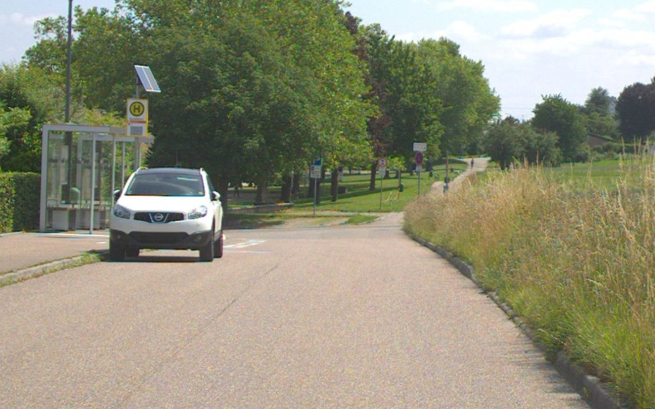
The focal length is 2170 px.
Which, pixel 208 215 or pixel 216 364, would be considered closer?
pixel 216 364

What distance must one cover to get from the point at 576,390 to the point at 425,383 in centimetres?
109

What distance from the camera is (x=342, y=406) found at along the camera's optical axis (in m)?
13.9

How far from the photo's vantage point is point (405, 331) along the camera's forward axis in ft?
66.6

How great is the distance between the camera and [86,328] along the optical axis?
20.1 meters

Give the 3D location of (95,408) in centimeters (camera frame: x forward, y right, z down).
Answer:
(1366, -145, 127)

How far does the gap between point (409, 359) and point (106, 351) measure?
2517 mm

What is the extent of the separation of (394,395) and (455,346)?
4177 mm

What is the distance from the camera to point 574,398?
14430mm

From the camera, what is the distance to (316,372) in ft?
53.0

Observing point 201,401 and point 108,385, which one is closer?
point 201,401

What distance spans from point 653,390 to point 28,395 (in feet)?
14.6

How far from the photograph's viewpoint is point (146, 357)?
1730 cm

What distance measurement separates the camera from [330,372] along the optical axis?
1615cm

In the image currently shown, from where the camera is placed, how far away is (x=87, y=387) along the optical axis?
49.1ft

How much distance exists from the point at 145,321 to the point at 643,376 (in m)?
9.64

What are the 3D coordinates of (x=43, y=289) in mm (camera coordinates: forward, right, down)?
(26514, -3454, 1018)

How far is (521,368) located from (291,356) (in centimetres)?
199

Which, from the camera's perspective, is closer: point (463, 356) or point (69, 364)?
point (69, 364)

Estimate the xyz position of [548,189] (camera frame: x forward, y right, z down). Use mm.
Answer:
(28660, 2932, -197)

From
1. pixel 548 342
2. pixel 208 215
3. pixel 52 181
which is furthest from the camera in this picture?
pixel 52 181

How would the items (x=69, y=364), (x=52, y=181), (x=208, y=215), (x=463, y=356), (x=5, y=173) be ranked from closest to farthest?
(x=69, y=364), (x=463, y=356), (x=208, y=215), (x=5, y=173), (x=52, y=181)

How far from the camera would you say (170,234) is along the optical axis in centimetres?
3713
